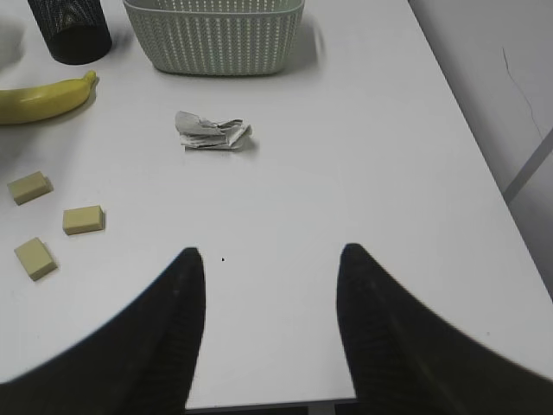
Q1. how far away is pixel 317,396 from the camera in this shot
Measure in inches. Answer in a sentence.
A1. The estimated depth of pixel 317,396 from the camera is 11.9 in.

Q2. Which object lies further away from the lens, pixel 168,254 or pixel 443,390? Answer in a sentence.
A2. Between pixel 168,254 and pixel 443,390, the more distant from the lens is pixel 168,254.

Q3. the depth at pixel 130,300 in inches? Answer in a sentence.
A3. Measured from the camera, pixel 130,300 is 13.4 in away.

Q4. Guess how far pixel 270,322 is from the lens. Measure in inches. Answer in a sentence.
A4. From the lens, pixel 270,322 is about 13.1 in away.

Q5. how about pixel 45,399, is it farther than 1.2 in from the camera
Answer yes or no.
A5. yes

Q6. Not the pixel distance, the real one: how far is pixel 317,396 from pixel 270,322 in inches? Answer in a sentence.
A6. A string stretched from pixel 317,396 to pixel 270,322 would measure 2.4 in.

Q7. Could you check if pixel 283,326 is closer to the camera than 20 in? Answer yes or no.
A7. yes

